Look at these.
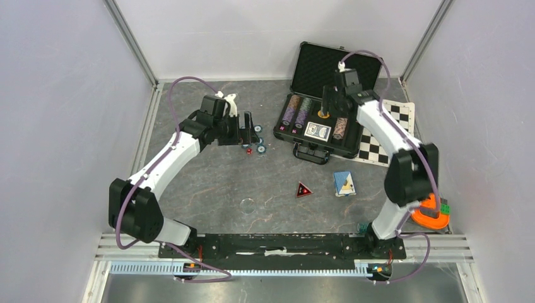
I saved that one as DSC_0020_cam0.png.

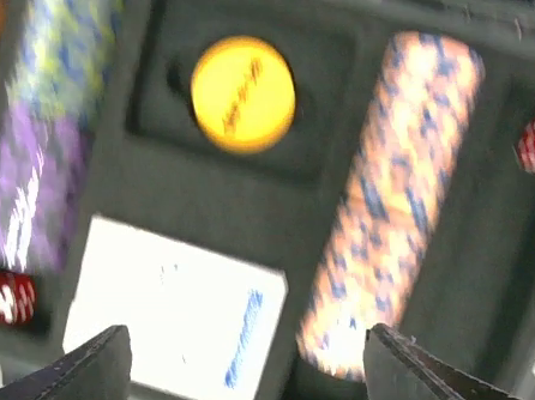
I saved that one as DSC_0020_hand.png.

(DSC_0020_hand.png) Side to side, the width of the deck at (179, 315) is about 93 mm.
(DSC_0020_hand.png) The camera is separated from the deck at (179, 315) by 237 mm.
